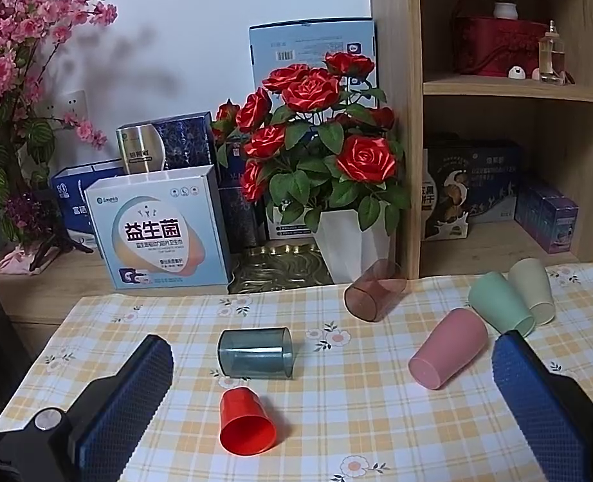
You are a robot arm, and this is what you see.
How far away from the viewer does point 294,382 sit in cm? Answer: Point 294,382 sits 51.8 centimeters from the camera.
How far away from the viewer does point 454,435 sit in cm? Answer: Point 454,435 sits 40.1 centimeters from the camera.
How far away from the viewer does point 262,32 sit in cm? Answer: Point 262,32 sits 76.1 centimeters from the camera.
